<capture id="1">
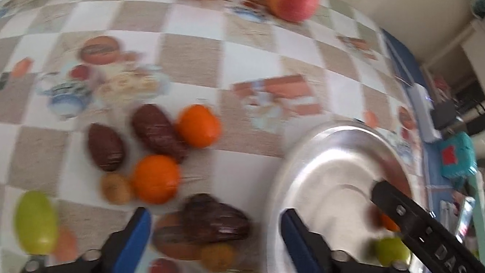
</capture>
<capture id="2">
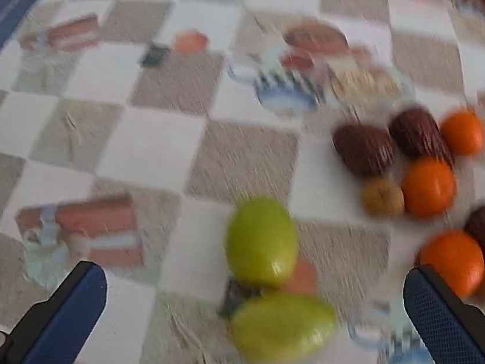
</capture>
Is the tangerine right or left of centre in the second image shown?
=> right
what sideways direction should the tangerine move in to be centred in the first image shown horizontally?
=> right
